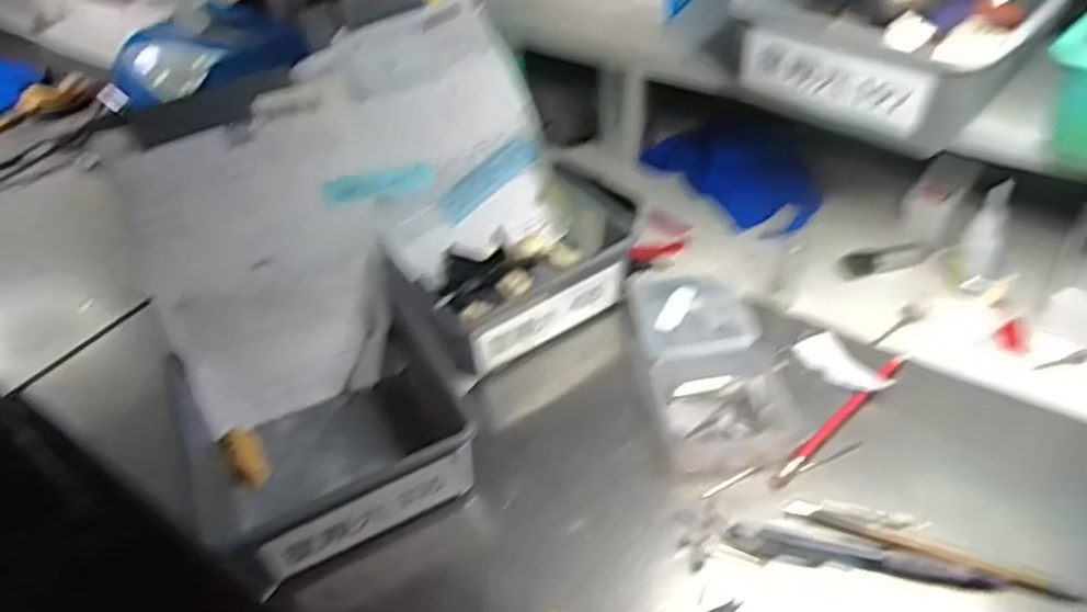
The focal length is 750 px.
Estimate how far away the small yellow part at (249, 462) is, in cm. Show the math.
Edges: (233, 430), (261, 486)
Real size across the view ≈ 4.1 cm
Apparent size = √((261 - 233)² + (486 - 430)²) = 63 px
Depth = focal length × real size / apparent size = 750 × 4.1 / 63 = 48.8 cm
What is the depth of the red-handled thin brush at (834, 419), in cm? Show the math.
Edges: (771, 487), (902, 356)
Real size across the view ≈ 11.7 cm
Apparent size = √((902 - 771)² + (487 - 356)²) = 185 px
Depth = focal length × real size / apparent size = 750 × 11.7 / 185 = 47.4 cm
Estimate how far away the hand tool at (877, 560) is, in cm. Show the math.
Edges: (723, 533), (1002, 589)
Real size across the view ≈ 15.3 cm
Apparent size = √((1002 - 723)² + (589 - 533)²) = 285 px
Depth = focal length × real size / apparent size = 750 × 15.3 / 285 = 40.3 cm
